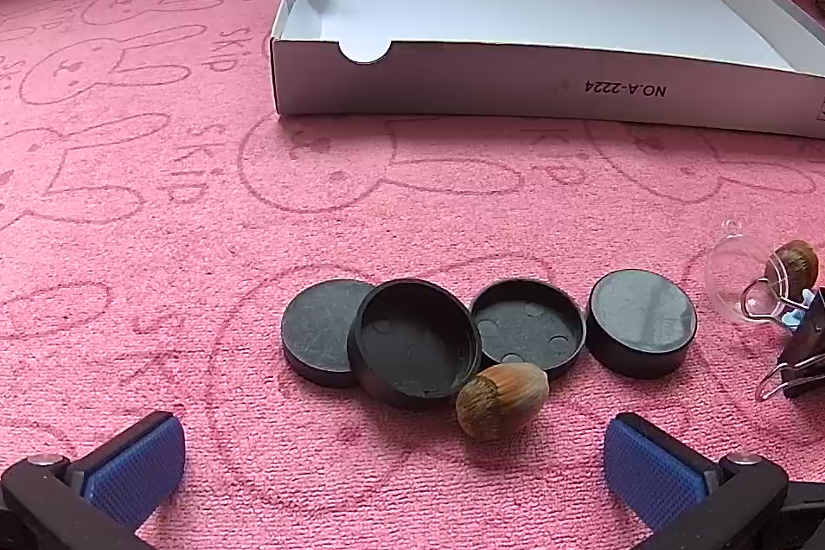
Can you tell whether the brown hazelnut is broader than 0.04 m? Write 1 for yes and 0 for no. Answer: 0
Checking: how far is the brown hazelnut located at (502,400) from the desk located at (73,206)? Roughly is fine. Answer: I get 0.18 m.
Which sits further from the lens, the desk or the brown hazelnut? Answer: The desk is more distant.
